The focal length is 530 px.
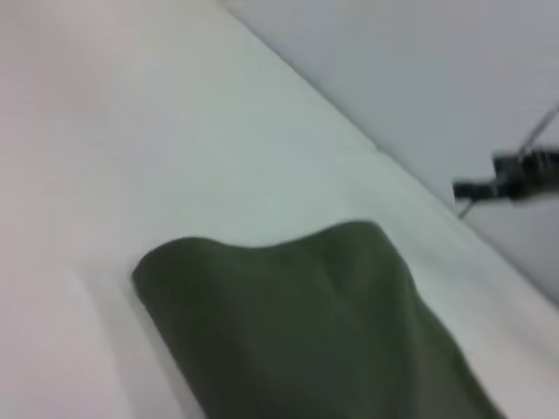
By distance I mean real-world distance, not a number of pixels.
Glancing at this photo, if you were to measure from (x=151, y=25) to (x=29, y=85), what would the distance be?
1.130 feet

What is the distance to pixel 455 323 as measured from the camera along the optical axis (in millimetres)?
558

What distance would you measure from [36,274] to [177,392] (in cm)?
10.2

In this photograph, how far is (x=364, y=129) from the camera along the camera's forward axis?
0.963m

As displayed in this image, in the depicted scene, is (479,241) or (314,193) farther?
(479,241)

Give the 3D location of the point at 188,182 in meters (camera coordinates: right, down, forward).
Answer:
(-0.076, -0.027, 0.472)

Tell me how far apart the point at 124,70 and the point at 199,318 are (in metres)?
0.357

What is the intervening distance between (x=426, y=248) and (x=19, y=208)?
500 mm

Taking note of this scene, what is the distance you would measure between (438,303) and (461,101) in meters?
0.415

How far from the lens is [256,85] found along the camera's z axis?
0.821 metres

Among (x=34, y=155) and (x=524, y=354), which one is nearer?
(x=34, y=155)

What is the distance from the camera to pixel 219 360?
1.038 feet

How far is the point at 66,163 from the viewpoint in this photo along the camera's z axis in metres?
0.396

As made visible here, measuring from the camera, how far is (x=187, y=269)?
35.8 cm

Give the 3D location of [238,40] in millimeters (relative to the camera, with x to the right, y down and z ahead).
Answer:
(-63, -313, 969)

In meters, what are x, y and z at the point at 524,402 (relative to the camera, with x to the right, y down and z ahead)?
(0.237, 0.180, 0.508)

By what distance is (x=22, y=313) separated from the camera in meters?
0.274

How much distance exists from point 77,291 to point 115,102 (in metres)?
0.263

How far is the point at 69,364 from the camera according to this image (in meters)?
0.267

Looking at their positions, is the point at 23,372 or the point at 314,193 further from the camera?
the point at 314,193

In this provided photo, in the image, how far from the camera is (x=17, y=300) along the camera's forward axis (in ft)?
0.914

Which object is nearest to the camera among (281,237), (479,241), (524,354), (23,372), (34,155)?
(23,372)

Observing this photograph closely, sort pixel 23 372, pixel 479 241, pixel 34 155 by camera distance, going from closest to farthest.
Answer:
pixel 23 372 → pixel 34 155 → pixel 479 241
